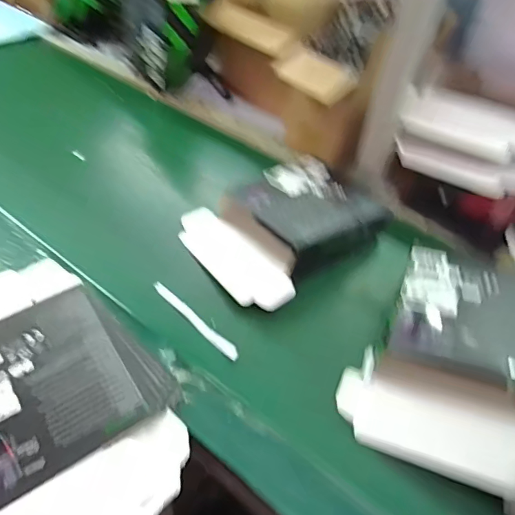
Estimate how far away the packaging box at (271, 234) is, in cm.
63.1
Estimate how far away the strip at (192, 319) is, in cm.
53.8
